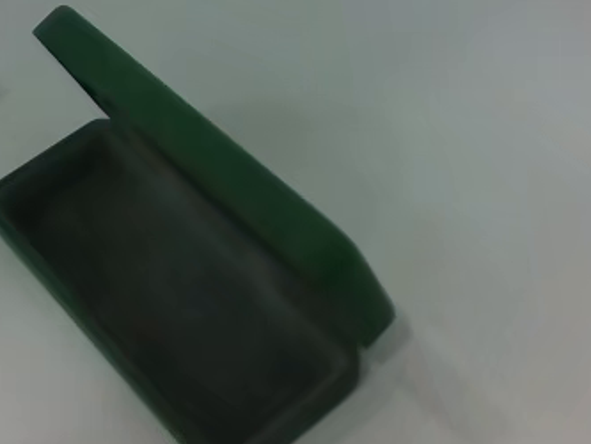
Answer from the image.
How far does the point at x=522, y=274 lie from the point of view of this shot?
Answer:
around 397 millimetres
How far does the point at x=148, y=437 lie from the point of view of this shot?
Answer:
around 376 millimetres
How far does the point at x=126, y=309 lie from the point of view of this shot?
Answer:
around 397 millimetres
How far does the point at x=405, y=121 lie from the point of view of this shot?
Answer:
around 441 millimetres
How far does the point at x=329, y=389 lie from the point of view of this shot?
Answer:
around 370 millimetres
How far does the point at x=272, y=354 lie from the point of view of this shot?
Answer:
around 381 millimetres
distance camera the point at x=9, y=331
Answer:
around 405 millimetres
